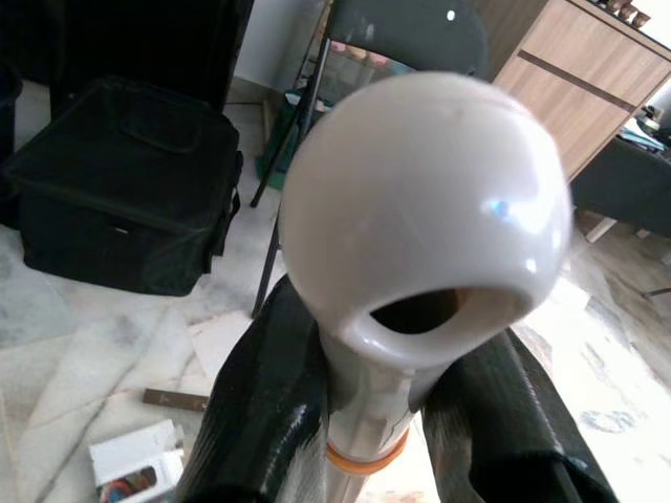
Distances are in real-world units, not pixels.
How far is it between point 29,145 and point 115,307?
347 mm

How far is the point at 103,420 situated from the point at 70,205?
388 mm

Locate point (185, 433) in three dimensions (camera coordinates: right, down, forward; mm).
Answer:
(-285, 338, 776)

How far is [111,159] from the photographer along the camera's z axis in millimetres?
834

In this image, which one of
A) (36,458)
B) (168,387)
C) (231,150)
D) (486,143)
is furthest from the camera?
(231,150)

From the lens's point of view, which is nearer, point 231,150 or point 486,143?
point 486,143

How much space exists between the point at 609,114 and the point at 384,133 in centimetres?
172.0

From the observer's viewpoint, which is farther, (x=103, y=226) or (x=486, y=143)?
(x=103, y=226)

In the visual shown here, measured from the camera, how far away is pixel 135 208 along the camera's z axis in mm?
783

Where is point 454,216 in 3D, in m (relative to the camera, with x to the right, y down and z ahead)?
(0.014, -0.004, 0.052)

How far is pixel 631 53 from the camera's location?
1291 mm

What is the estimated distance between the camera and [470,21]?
3.204ft

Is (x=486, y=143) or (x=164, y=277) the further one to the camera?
(x=164, y=277)

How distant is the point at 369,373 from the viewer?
2.52 inches

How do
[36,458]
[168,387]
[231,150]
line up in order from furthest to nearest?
1. [231,150]
2. [168,387]
3. [36,458]

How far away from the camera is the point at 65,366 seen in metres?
0.769

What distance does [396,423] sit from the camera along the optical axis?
0.083 meters

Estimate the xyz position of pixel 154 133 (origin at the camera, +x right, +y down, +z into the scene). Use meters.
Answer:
(-0.411, -0.259, 0.936)

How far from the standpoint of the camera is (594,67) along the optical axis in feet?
4.267

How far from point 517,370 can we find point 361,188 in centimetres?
3.7

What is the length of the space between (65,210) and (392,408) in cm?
86.6

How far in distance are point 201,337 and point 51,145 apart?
47.6cm

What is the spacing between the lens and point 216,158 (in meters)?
0.973
